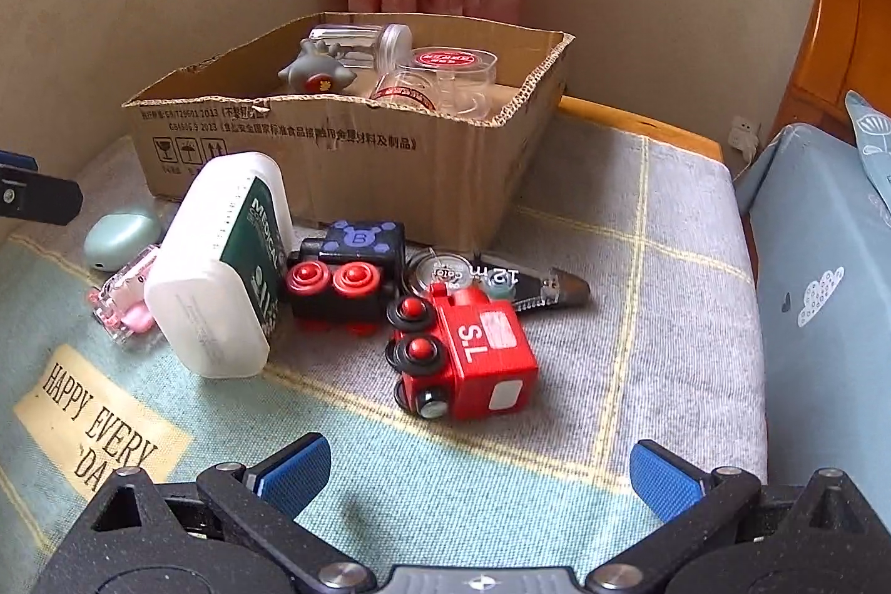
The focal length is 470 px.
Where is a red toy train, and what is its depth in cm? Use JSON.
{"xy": [460, 353], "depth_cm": 16.4}
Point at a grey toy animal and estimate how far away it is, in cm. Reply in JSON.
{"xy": [315, 74], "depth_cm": 29.0}
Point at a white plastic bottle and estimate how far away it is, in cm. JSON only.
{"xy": [210, 294], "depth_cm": 14.4}
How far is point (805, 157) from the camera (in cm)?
75.5
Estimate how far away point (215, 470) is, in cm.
8.3
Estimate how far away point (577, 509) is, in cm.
15.8
